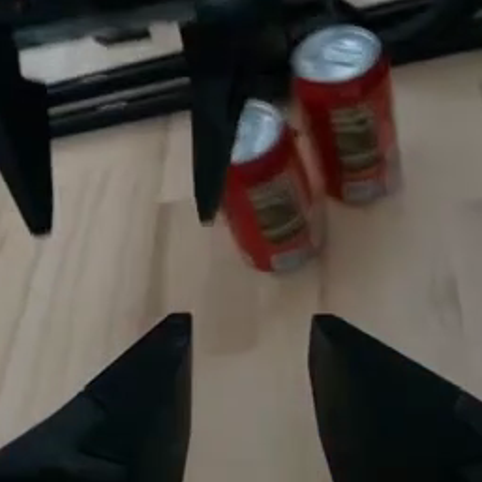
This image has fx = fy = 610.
### open gripper how much for the can near <340, 64>? [inches] Leave out the unit.
2.2

### Longest visible extent of the can near <340, 64>? [inches] Leave out the unit.
5.1

